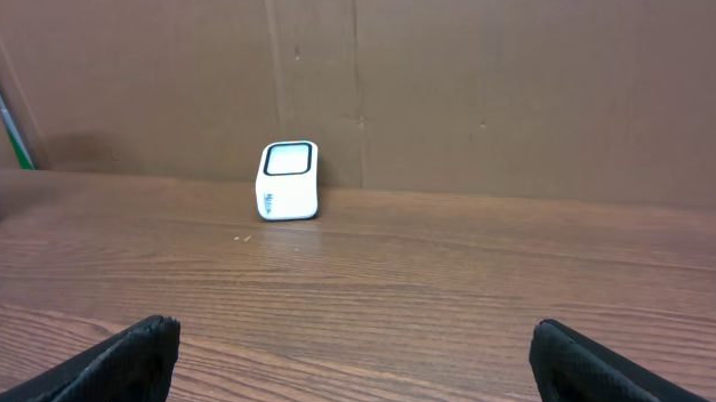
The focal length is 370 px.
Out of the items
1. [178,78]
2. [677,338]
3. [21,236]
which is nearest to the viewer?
[677,338]

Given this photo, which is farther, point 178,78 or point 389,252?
point 178,78

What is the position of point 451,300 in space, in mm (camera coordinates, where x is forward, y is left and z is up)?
(380, -96, -103)

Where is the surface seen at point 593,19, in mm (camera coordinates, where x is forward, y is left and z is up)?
(476, -304, 234)

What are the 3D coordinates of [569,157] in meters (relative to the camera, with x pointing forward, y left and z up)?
(0.552, -0.315, 0.066)

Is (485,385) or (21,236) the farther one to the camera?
(21,236)

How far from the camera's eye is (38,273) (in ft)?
1.500

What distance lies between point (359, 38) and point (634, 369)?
568 mm

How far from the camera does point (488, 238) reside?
487mm

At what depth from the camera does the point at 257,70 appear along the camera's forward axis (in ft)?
2.043

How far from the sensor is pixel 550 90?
52.2 cm

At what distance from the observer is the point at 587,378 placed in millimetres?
72

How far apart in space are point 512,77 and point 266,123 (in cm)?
40.7

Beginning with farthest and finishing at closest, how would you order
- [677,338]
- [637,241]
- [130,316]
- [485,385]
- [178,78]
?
[178,78], [637,241], [130,316], [677,338], [485,385]

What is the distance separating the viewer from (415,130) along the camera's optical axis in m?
0.596

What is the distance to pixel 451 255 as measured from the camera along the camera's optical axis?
0.454 metres

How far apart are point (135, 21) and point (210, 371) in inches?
24.83

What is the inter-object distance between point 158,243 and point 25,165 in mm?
648

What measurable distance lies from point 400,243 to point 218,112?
0.426 meters

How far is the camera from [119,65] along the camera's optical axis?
2.270ft

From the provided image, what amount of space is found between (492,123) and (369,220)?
0.238 meters

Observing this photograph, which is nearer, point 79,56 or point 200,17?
point 200,17

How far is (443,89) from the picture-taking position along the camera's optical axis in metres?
0.560
